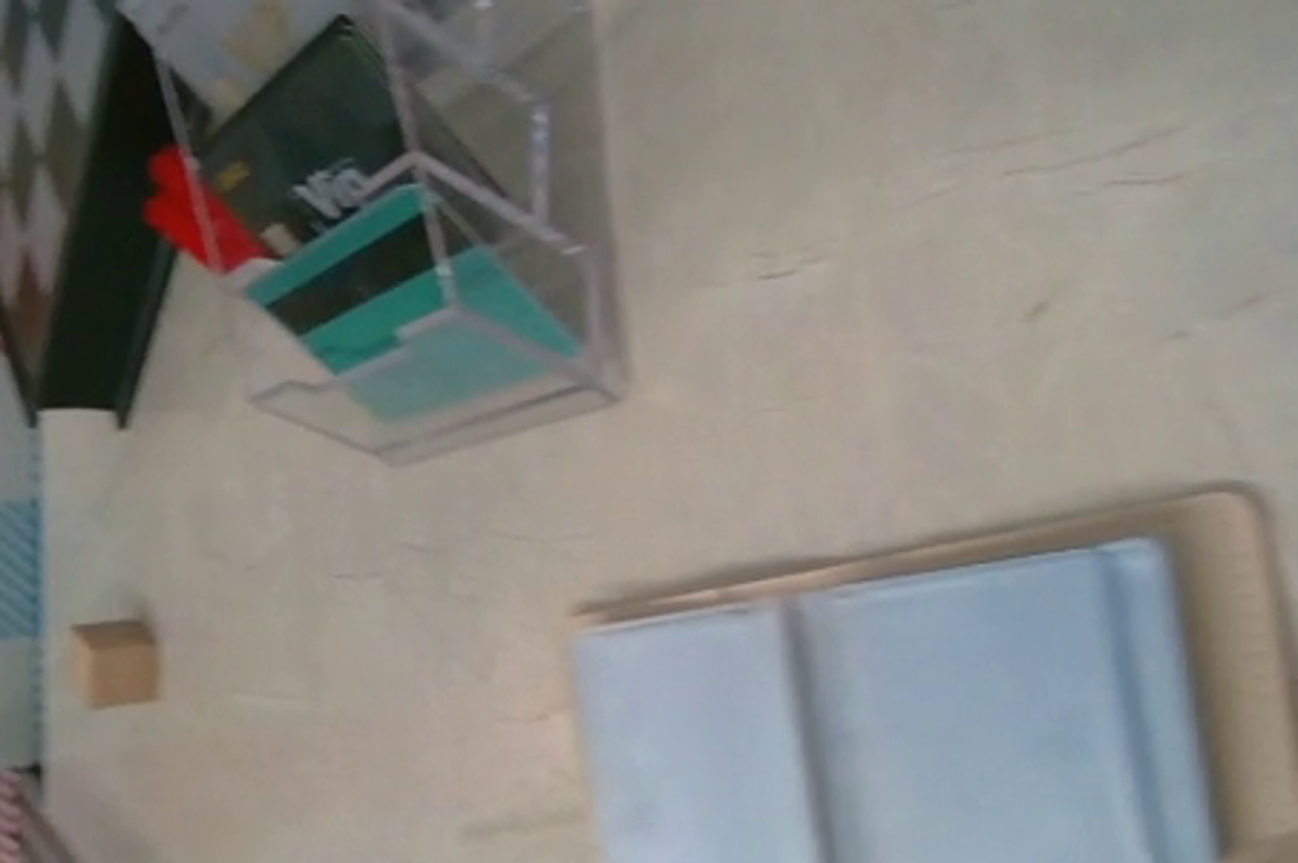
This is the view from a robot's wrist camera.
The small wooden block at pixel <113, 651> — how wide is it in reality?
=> 34 mm
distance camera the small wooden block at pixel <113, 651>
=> 502 mm
